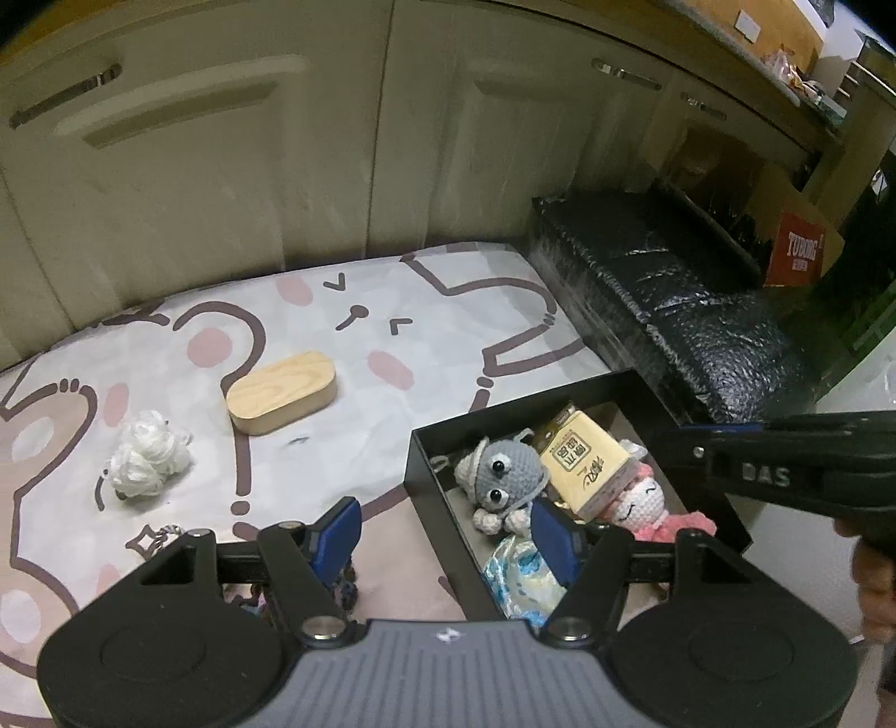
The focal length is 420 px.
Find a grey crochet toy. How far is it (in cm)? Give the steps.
Position in the image: (502, 476)
Edges: (471, 501), (547, 470)
Span in pixels = √((547 − 471)² + (501 − 470)²) = 82 px
Physical span ≈ 5.4 cm
Distance from the camera = focal length × physical span ÷ span in pixels = 420 × 5.4 ÷ 82 = 27.7 cm
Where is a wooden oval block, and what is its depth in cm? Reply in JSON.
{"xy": [294, 387], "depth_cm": 30.3}
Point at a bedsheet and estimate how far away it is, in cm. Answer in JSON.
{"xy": [434, 335], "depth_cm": 38.4}
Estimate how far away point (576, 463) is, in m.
0.27
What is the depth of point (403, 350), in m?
0.37
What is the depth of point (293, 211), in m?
0.35
